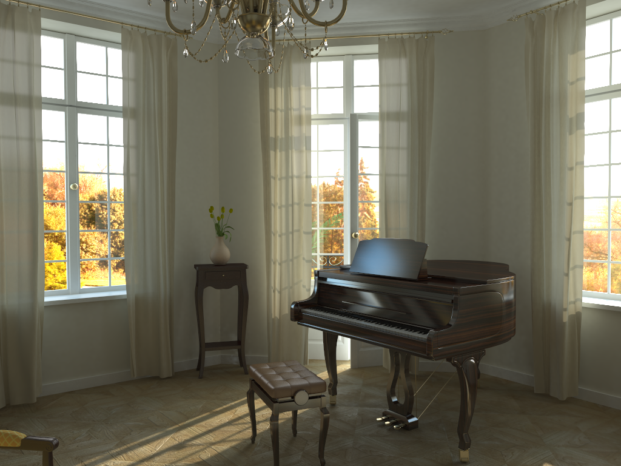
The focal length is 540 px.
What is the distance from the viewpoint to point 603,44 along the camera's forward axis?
4.82 m

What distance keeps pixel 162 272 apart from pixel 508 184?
3513 millimetres

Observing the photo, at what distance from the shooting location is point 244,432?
401 cm

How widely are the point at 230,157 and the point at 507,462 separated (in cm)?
394

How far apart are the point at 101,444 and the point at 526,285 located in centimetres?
390

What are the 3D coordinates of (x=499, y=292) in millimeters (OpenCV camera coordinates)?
(1265, 396, 3602)

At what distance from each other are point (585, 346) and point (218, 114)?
426cm

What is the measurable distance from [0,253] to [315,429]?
299 centimetres

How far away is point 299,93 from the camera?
555 cm

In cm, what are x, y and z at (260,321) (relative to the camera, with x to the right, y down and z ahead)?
(-54, 96, 586)

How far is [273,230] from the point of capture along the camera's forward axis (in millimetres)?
5631

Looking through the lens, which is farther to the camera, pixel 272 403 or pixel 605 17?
pixel 605 17

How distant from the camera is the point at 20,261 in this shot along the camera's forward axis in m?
4.53

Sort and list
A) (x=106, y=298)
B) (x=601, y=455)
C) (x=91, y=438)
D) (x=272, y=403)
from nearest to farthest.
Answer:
1. (x=272, y=403)
2. (x=601, y=455)
3. (x=91, y=438)
4. (x=106, y=298)

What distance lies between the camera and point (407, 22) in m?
5.46

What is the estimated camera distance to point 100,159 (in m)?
5.45

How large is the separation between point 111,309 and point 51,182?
1346 millimetres

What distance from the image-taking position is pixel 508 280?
3690 mm

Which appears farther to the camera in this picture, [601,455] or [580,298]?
[580,298]

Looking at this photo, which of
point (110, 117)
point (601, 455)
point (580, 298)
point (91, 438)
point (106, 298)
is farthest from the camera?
point (110, 117)

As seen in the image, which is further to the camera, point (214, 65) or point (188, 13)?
point (214, 65)

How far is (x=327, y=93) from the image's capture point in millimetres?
6002

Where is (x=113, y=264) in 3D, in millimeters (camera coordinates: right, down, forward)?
(-2026, 322, 5538)
